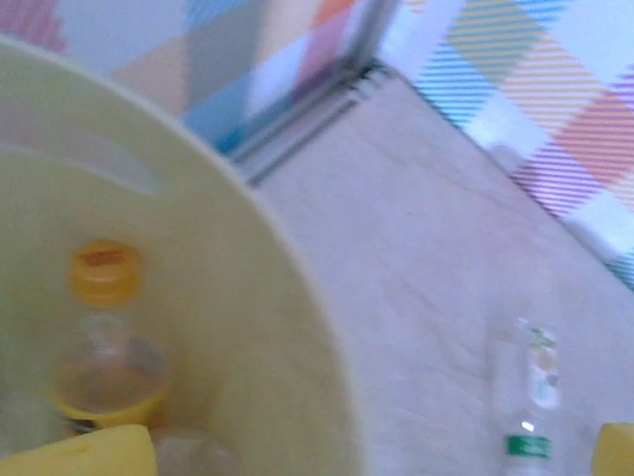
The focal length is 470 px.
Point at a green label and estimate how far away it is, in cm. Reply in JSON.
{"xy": [532, 446], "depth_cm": 43.5}
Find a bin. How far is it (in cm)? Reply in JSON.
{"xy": [92, 164], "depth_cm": 16.4}
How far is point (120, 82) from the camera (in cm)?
30.4
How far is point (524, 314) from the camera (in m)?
0.547
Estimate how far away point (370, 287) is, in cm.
48.9
